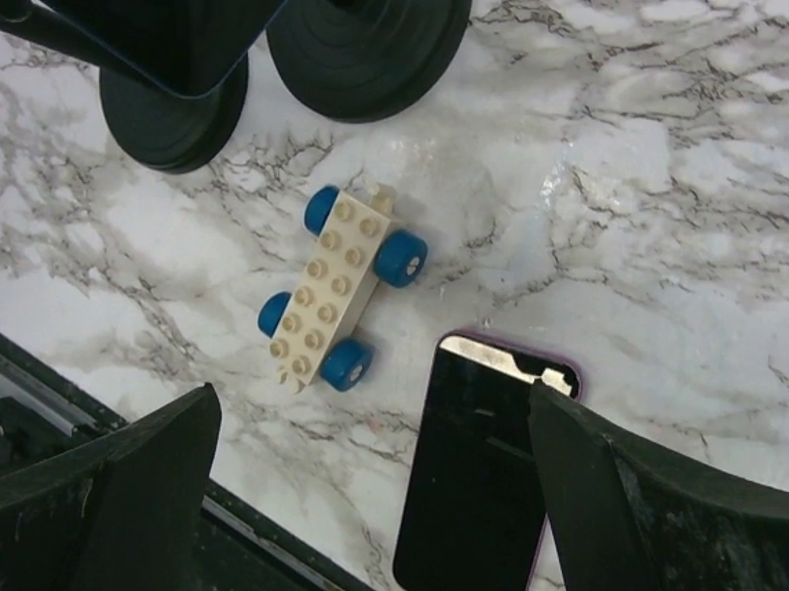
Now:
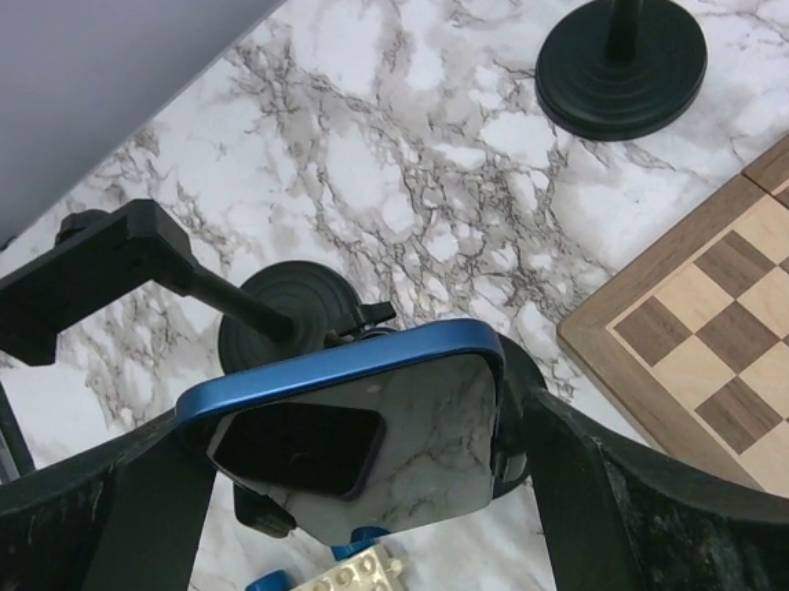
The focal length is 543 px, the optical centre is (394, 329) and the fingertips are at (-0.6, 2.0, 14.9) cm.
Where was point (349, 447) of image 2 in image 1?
out of view
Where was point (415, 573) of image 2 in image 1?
[412, 205]
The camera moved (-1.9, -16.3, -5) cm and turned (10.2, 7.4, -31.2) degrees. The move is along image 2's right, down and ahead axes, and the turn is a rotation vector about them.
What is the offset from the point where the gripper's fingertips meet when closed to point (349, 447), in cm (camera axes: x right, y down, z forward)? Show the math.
Match in image 1: out of view, so can't triangulate
Depth ~ 13.4 cm
Right of the camera = (x - centre x) * depth / focal length = (349 - 394) * 13.4 / 543 = -1.1 cm
Down from the camera = (y - centre y) * depth / focal length = (447 - 329) * 13.4 / 543 = 2.9 cm
Offset = (right, down, depth) - fingertips = (-1.1, 2.9, 13.4) - (-0.6, 2.0, 14.9) = (-0.5, 0.9, -1.5) cm
Between the fingers? yes
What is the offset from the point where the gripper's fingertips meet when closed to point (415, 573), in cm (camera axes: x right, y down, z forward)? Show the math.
Match in image 1: (412, 205)
Lens distortion: small
With the camera's turn undone = (412, 205) rotated by (-10.2, -7.4, 31.2) degrees = (380, 307)
Shift in y = 307 - 573 = -266 px
Pixels from centre = 307 - 329 = -22 px
Depth = (focal length * move down - pixels from centre * move ahead) / shift = (543 * (-16.3) - (-22) * (-5)) / (-266) = (-8850.9 - 110) / (-266) = -8960.9 / (-266) = 33.7 cm
Right of the camera ~ 1.3 cm
Down from the camera ~ 15.3 cm
Offset = (right, down, depth) - fingertips = (1.3, 15.3, 33.7) - (-0.6, 2.0, 14.9) = (1.9, 13.3, 18.8) cm
Between the fingers? no
